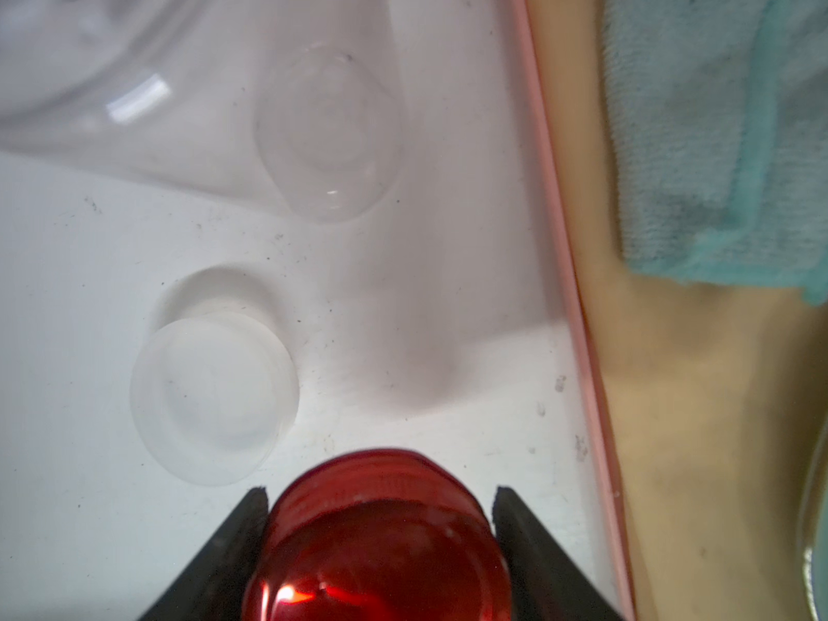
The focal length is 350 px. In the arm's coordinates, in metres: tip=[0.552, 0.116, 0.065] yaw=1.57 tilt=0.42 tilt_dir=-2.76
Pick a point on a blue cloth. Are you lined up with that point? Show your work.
Blue cloth: at (740, 83)
Spot straight below the gripper: (380, 505)
Offset right in the image ≈ 0.093 m
Offset up in the image ≈ 0.106 m
Image right, in the arm's axes = (cos(yaw), sin(yaw)) = (cos(1.57), sin(1.57)) = (0.001, 1.000)
Image up, in the arm's axes = (-sin(yaw), cos(yaw)) = (-1.000, 0.001)
Move = offset right × image right + offset up × image up = 0.093 × (0.001, 1.000) + 0.106 × (-1.000, 0.001) = (-0.106, 0.093) m
New position = tip + move = (0.552, 0.116) + (-0.106, 0.093) = (0.446, 0.209) m
Distance to move = √((-0.106)² + 0.093²) = 0.141 m
Lined up (within 0.02 m)? 0.141 ≥ 0.02, so no
